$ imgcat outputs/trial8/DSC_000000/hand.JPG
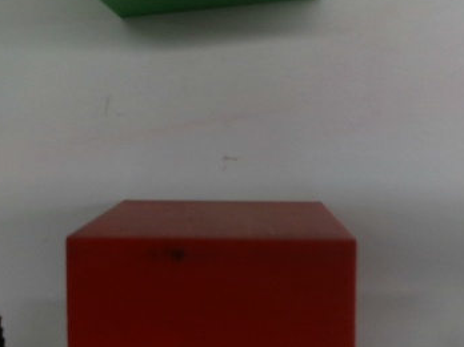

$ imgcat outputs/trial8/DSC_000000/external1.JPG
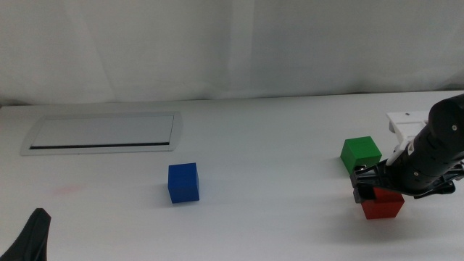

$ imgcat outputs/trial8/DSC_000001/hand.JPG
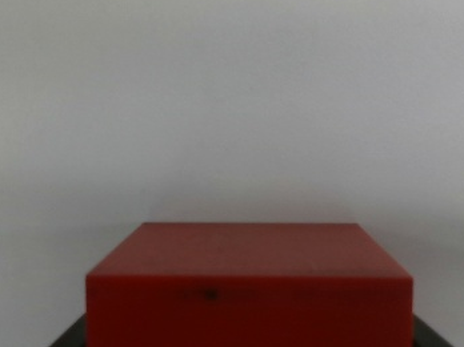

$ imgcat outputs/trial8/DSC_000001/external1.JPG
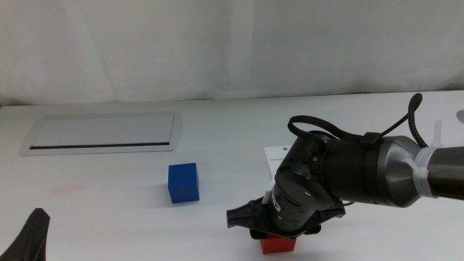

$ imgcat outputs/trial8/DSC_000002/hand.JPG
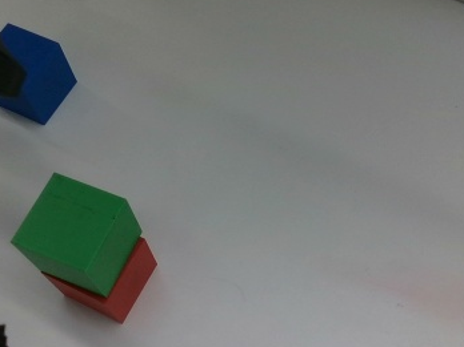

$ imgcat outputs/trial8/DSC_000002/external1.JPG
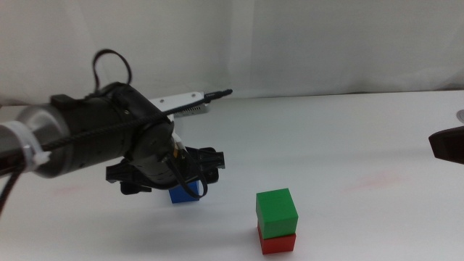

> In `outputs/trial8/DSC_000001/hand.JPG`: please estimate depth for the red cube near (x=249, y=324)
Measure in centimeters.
The depth is 8.9 centimetres.
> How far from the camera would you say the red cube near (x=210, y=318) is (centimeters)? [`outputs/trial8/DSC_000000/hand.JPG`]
9.2 centimetres from the camera.
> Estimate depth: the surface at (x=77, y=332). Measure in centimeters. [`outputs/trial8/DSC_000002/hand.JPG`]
Approximately 40.7 centimetres.
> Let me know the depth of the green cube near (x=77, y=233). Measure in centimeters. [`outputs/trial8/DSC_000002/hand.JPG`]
About 33.5 centimetres.
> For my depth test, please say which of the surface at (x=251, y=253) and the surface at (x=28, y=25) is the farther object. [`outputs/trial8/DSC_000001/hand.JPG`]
That would be the surface at (x=28, y=25).
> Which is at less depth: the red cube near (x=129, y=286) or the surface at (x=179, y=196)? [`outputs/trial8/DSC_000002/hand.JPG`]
Pretty sure it's the red cube near (x=129, y=286).
